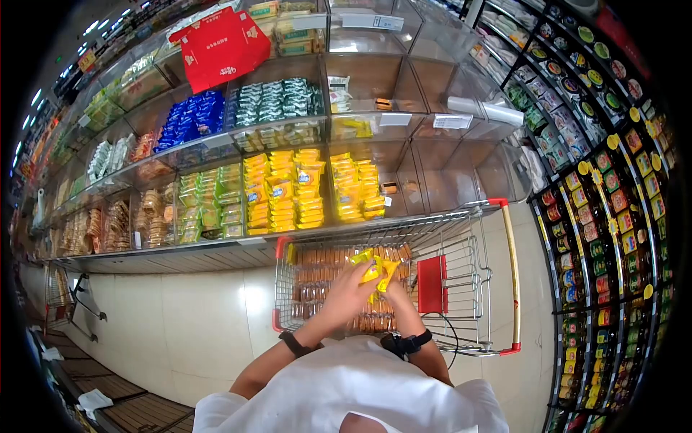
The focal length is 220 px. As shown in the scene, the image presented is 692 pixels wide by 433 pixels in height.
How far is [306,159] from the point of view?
713 mm

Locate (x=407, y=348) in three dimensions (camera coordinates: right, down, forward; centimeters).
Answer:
(12.6, 25.6, 38.3)

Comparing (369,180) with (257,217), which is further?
(369,180)

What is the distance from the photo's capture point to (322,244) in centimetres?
89.7

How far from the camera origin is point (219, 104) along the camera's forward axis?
0.608 metres

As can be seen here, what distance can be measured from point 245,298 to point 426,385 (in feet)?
4.432

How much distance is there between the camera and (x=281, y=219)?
68.4 centimetres

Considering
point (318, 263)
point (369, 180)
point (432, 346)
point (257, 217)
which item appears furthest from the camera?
point (318, 263)

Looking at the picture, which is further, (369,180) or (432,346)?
(369,180)

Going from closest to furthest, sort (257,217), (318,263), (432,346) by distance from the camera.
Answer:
(432,346) → (257,217) → (318,263)

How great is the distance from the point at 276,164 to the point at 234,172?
0.164 metres

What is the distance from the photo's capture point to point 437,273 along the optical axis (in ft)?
2.480

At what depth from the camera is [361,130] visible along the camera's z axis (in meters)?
0.714

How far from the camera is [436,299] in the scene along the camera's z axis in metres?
0.726

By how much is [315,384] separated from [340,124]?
0.675 metres

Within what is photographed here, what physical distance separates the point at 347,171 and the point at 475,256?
51.4 cm

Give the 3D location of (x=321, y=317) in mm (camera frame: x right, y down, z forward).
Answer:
(-41, 170, 368)

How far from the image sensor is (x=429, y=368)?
1.110 ft

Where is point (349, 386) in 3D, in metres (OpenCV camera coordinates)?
(0.006, 0.203, 0.218)

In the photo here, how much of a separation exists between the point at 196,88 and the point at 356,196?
69.2cm

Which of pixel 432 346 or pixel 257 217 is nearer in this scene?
pixel 432 346

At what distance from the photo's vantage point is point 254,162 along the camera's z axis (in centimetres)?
68.2

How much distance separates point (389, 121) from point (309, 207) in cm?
36.3
